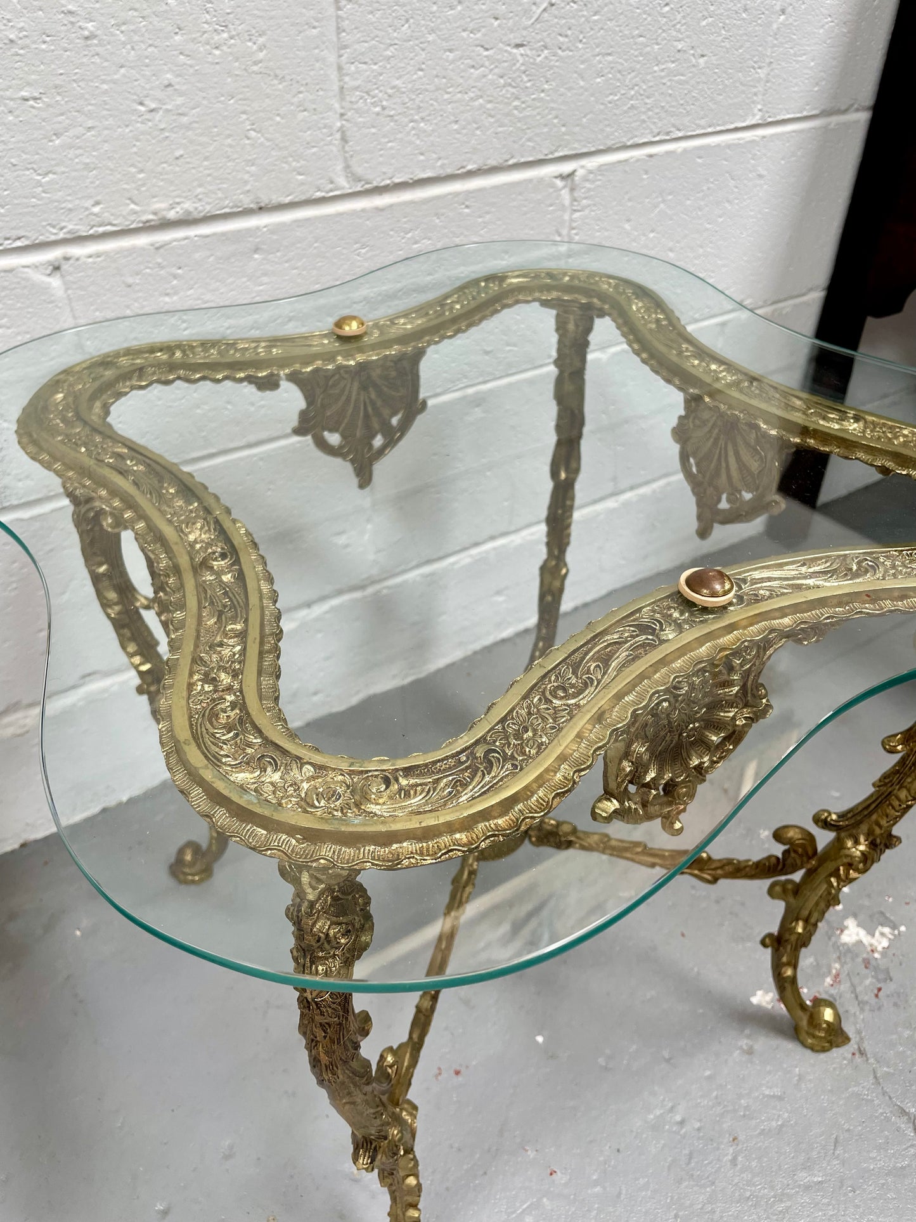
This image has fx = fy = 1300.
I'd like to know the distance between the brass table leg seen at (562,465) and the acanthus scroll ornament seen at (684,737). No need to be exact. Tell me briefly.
About 382 millimeters apart.

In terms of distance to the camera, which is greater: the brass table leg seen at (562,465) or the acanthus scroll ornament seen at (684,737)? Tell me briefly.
Looks like the brass table leg.

